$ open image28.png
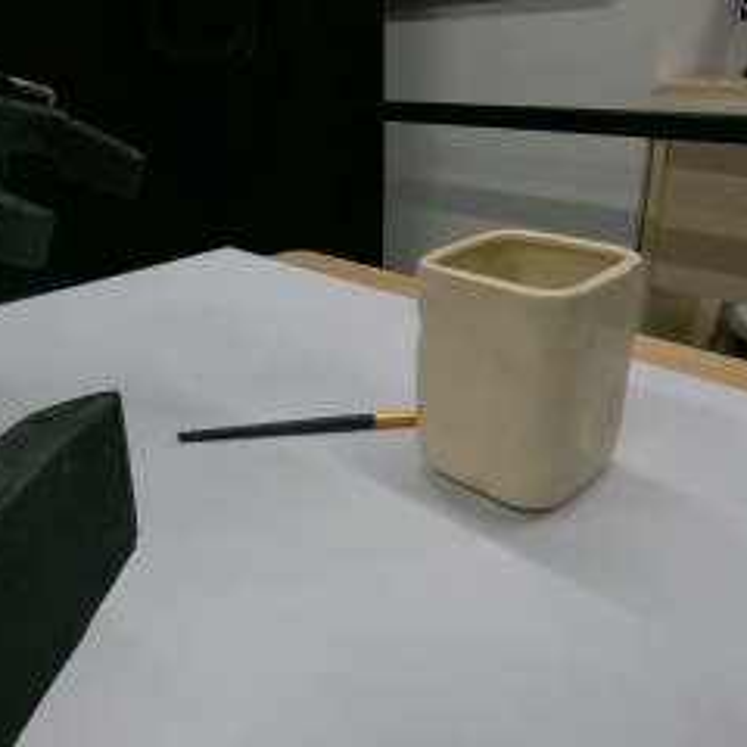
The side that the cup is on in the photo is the right.
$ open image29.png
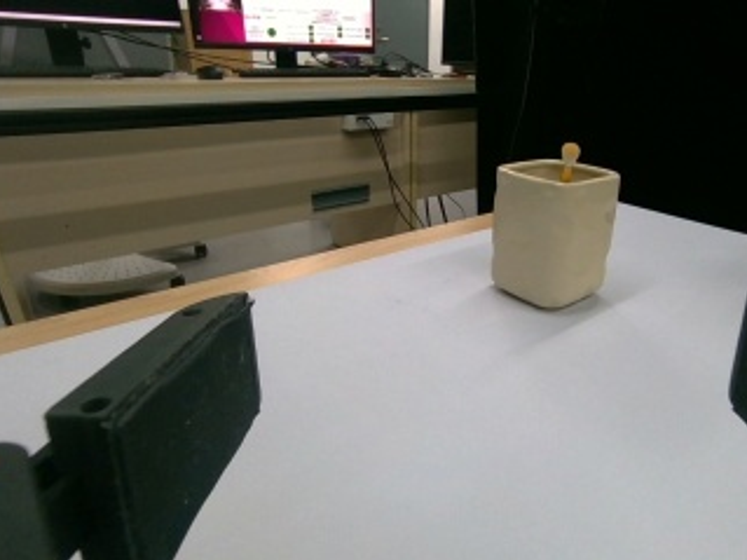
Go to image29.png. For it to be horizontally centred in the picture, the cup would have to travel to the left.
